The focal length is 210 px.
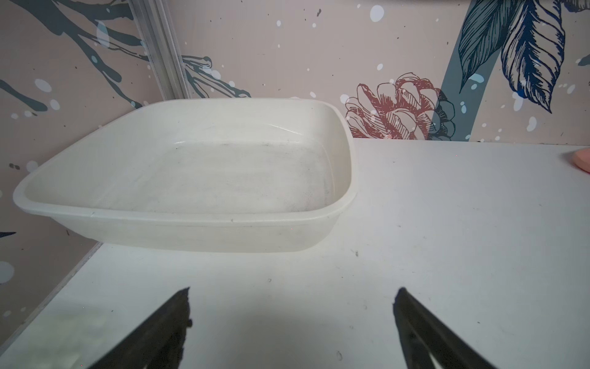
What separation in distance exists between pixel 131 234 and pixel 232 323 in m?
0.133

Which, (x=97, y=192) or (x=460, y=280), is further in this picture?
(x=97, y=192)

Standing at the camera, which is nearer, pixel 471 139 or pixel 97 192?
pixel 97 192

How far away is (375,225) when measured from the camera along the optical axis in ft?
0.841

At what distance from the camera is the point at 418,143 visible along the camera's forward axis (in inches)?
16.25

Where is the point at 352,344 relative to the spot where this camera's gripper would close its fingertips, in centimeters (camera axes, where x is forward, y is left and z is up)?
(6.8, -4.8, -7.1)

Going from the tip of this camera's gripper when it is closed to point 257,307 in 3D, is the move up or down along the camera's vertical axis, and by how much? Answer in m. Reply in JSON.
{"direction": "down", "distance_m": 0.057}

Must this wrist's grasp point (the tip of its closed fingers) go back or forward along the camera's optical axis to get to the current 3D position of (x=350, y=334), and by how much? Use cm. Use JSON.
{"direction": "forward", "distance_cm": 7.4}

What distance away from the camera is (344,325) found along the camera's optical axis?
0.174 metres

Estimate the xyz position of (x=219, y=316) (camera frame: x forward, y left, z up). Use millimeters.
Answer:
(183, 63, -113)

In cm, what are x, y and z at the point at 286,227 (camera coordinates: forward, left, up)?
(17.9, 0.4, -3.8)

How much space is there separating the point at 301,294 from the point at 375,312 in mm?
65

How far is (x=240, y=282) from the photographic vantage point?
205mm

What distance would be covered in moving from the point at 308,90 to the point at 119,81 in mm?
337

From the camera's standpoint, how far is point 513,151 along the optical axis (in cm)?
38.3

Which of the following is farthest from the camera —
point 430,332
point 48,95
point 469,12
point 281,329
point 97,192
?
point 469,12

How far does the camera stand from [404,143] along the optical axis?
0.414m

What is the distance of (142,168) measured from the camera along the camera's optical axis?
1.195 feet

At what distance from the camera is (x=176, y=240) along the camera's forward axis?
21.1cm

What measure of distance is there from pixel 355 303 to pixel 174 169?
1.113 ft

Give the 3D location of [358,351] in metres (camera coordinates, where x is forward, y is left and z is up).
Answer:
(0.160, -0.052, -0.124)

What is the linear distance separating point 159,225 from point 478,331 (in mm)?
286

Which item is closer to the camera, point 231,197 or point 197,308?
point 197,308

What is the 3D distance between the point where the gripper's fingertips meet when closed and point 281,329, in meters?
0.103

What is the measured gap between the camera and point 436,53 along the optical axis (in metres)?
0.387

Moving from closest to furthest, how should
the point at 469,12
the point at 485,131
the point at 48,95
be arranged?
the point at 48,95 < the point at 469,12 < the point at 485,131

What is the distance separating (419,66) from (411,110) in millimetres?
79
